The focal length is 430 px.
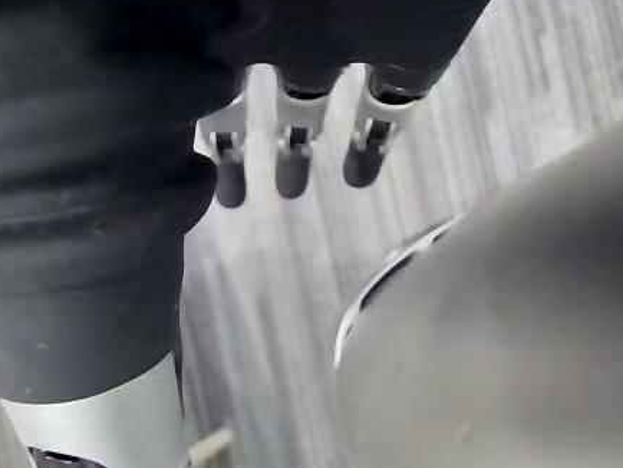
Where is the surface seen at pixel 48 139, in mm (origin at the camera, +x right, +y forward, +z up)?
(-26, 42, 9)

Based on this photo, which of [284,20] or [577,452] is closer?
[284,20]

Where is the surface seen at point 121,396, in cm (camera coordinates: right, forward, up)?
(-2.8, 6.2, -2.4)

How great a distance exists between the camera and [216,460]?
63.0 centimetres

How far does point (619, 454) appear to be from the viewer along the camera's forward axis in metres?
0.16

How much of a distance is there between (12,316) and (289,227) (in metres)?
0.55

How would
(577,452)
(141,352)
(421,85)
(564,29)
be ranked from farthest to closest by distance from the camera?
(564,29) > (577,452) > (421,85) > (141,352)

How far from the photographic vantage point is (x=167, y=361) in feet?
0.22

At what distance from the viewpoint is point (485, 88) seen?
1.734ft

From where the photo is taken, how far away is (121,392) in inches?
2.42

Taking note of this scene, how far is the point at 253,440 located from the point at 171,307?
620 millimetres

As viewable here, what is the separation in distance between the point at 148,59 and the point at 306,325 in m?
0.57

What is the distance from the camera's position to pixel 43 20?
1.44 inches

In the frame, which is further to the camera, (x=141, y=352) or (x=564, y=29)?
(x=564, y=29)

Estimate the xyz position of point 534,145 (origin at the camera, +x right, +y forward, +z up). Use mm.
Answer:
(256, 510, 101)

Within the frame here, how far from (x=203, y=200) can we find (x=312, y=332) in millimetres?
546

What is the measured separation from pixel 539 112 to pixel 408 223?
7.52 inches

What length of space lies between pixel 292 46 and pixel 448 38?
30 millimetres

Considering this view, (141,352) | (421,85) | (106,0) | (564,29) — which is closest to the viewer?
(106,0)

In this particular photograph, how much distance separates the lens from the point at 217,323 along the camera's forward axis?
0.64m

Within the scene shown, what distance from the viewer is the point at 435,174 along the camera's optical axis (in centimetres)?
54.4

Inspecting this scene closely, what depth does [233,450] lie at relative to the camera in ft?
2.04

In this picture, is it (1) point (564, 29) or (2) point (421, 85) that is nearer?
(2) point (421, 85)
